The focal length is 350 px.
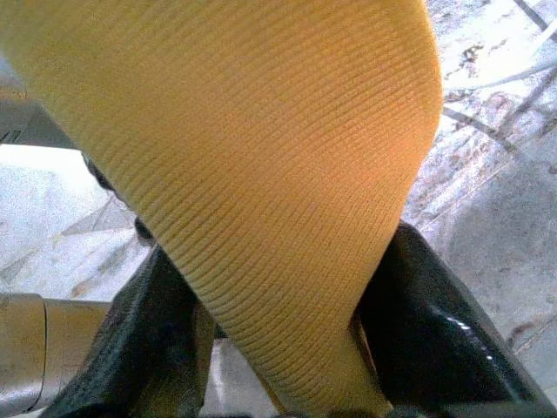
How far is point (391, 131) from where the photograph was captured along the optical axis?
2.58 inches

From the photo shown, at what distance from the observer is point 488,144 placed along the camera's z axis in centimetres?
84.3

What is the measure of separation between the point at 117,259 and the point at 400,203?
2.733 ft

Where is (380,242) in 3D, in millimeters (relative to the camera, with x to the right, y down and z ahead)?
(19, 7, 65)

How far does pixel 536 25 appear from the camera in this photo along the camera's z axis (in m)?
0.928

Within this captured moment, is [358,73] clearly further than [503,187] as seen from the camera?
No

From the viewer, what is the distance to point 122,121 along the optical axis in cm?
5.6

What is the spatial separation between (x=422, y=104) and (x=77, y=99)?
6.2 cm

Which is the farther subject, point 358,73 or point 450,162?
point 450,162

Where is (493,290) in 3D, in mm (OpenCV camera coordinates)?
(458, 181, 743)

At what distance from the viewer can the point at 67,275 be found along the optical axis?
793 mm

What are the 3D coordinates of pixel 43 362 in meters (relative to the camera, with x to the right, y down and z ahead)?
(-0.155, 0.104, 0.233)

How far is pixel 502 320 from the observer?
724mm

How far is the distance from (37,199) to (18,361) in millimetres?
770

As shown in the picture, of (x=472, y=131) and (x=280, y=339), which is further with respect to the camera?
(x=472, y=131)

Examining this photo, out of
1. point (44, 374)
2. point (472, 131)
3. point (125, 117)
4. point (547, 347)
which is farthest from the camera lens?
point (472, 131)

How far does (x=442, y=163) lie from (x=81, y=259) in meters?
0.870

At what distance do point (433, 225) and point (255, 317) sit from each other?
0.814m

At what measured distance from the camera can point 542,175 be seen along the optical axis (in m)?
0.813

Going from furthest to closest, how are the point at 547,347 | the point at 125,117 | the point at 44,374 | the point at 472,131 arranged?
the point at 472,131 → the point at 547,347 → the point at 44,374 → the point at 125,117

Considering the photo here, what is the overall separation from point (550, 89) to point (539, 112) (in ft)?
0.251

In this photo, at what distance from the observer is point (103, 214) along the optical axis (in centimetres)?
83.4

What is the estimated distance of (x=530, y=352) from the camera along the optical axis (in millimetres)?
705
